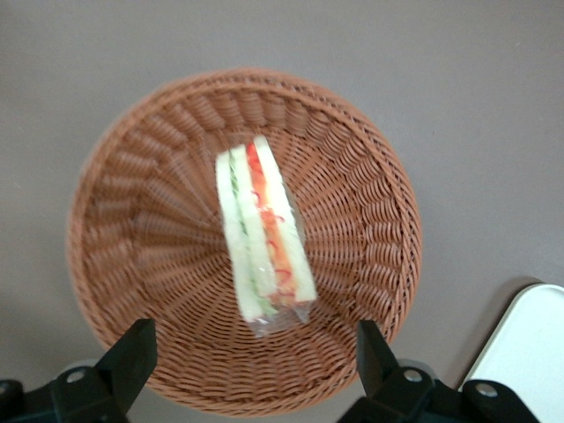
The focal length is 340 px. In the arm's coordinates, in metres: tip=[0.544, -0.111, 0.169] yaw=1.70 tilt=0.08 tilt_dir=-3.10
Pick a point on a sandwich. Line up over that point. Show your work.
Sandwich: pixel (262, 237)
Going straight down, the gripper lands at: (263, 296)
Offset right in the picture ≈ -0.002 m
Offset up in the picture ≈ 0.033 m
Picture right, in the arm's axes = (cos(yaw), sin(yaw)) = (cos(1.70), sin(1.70)) = (-0.129, 0.992)
Picture up, in the arm's axes = (-sin(yaw), cos(yaw)) = (-0.992, -0.129)
Move = offset right × picture right + offset up × picture up = -0.002 × (-0.129, 0.992) + 0.033 × (-0.992, -0.129) = (-0.032, -0.006) m
Target = tip + move = (0.544, -0.111) + (-0.032, -0.006) = (0.512, -0.117) m
Length of the move = √((-0.032)² + (-0.006)²) = 0.033 m
Lined up to begin with (within 0.02 m)? 0.033 ≥ 0.02, so no
